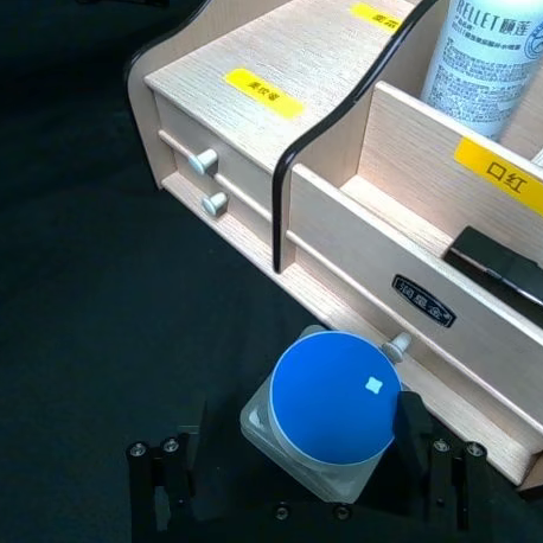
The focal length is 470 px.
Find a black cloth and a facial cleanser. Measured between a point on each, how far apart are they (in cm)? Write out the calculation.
Black cloth: at (24, 270), depth: about 28.2 cm
Facial cleanser: at (497, 57), depth: about 18.1 cm
Offset in the image plane: about 25.6 cm
Depth offset = 28.2 - 18.1 = 10.1 cm
Distance = sqrt(offset in the image plane^2 + depth offset^2) = sqrt(25.6^2 + 10.1^2) = 27.5 cm
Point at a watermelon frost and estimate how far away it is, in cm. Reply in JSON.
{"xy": [334, 398], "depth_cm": 18.2}
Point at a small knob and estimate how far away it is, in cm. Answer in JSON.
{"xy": [397, 346], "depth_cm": 22.9}
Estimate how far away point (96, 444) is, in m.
0.228
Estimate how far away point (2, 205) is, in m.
0.311
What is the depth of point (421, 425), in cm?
14.5
